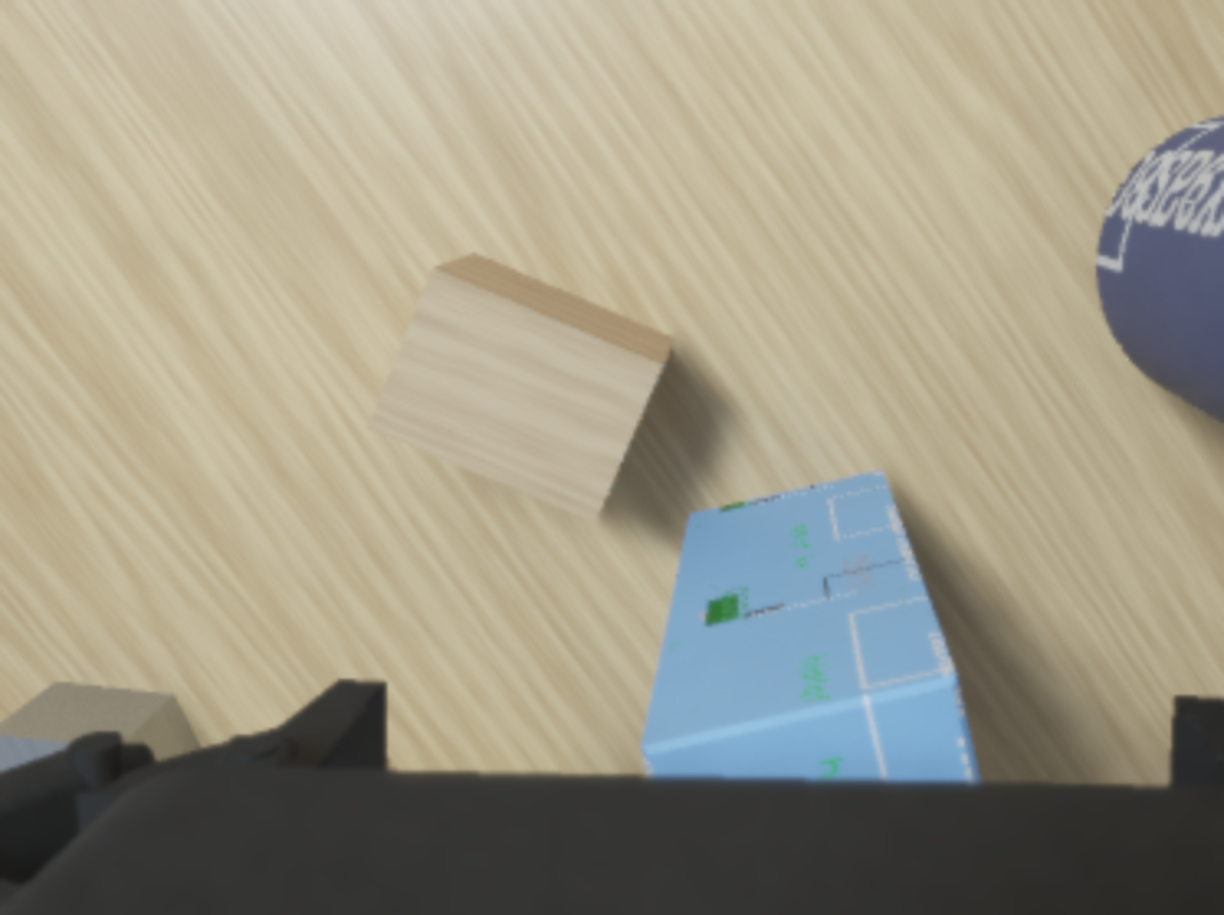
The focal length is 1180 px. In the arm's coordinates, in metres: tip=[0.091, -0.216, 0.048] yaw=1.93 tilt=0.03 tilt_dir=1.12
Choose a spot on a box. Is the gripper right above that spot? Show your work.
Box: pixel (805, 647)
Where the gripper would land: (773, 525)
Gap right in the image ≈ 0.004 m
Gap up in the image ≈ 0.007 m (as if seen from straight overhead; perspective puts the point's pixel below the landing spot)
Image right, in the arm's axes = (cos(yaw), sin(yaw)) = (cos(1.93), sin(1.93)) = (-0.352, 0.936)
Image up, in the arm's axes = (-sin(yaw), cos(yaw)) = (-0.936, -0.352)
Move = gap right × image right + gap up × image up = 0.004 × (-0.352, 0.936) + 0.007 × (-0.936, -0.352) = (-0.008, 0.001) m
New position = tip + move = (0.091, -0.216) + (-0.008, 0.001) = (0.083, -0.215) m
Length of the move = √((-0.008)² + 0.001²) = 0.008 m
Lined up (within 0.02 m)? 0.008 < 0.02, so yes
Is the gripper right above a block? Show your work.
Block: pixel (520, 382)
Where the gripper would land: (773, 525)
Gap right in the image ≈ -0.041 m
Gap up in the image ≈ 0.033 m
Image right, in the arm's axes = (cos(yaw), sin(yaw)) = (cos(1.93), sin(1.93)) = (-0.352, 0.936)
Image up, in the arm's axes = (-sin(yaw), cos(yaw)) = (-0.936, -0.352)
Move = gap right × image right + gap up × image up = -0.041 × (-0.352, 0.936) + 0.033 × (-0.936, -0.352) = (-0.016, -0.050) m
New position = tip + move = (0.091, -0.216) + (-0.016, -0.050) = (0.075, -0.266) m
Length of the move = √((-0.016)² + (-0.050)²) = 0.052 m
Lined up (within 0.02 m)? 0.052 ≥ 0.02, so no
